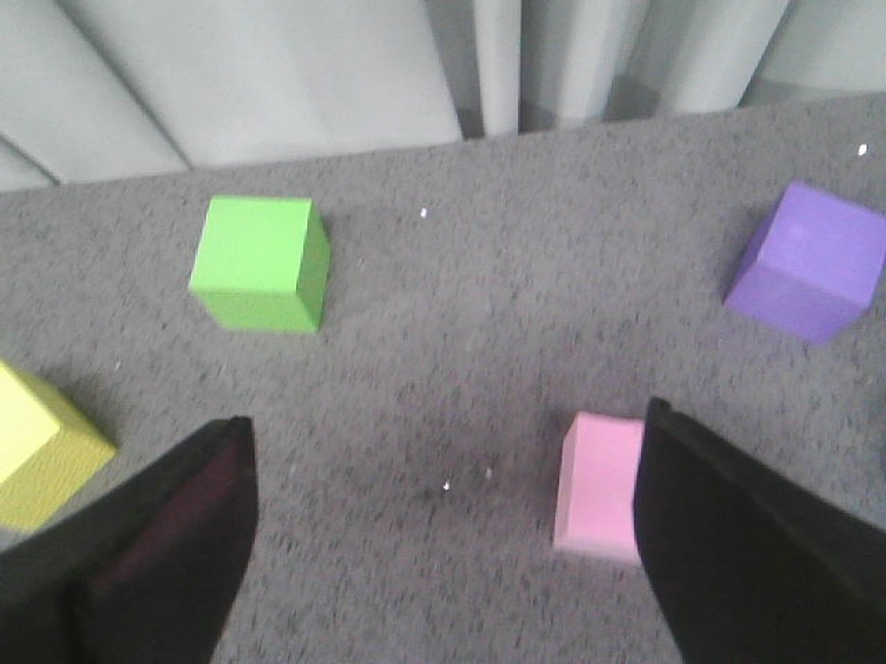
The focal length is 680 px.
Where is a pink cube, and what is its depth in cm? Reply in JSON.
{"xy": [601, 446], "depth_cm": 32.9}
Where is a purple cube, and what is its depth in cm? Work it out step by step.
Pixel: (807, 277)
Opposite edges: (786, 330), (840, 199)
Size in the image = √((840 − 786)² + (330 − 199)²) = 142 px
Physical size ≈ 7.9 cm
Depth = focal length × physical size / size in the image = 680 × 7.9 / 142 = 37.8 cm
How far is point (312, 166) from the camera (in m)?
0.482
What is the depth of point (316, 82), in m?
0.428
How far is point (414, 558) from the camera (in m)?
0.367
